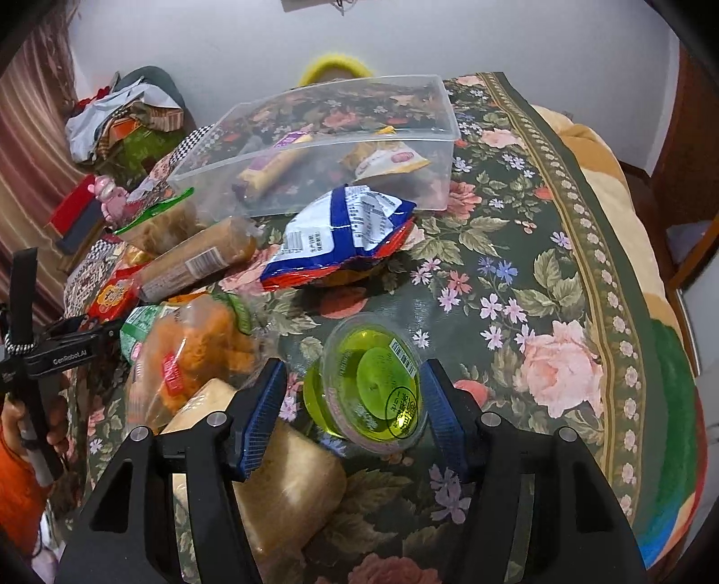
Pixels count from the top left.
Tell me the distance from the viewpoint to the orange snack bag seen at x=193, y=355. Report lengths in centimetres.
11.5 centimetres.
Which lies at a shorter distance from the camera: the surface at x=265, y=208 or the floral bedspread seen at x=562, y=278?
The floral bedspread seen at x=562, y=278.
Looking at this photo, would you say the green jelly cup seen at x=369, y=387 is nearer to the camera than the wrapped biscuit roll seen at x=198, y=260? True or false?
True.
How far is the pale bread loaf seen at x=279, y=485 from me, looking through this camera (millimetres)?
75 millimetres.
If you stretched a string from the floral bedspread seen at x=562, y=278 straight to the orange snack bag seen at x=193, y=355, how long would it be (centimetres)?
21.5 centimetres.
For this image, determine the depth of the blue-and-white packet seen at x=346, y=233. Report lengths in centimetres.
14.1 centimetres.
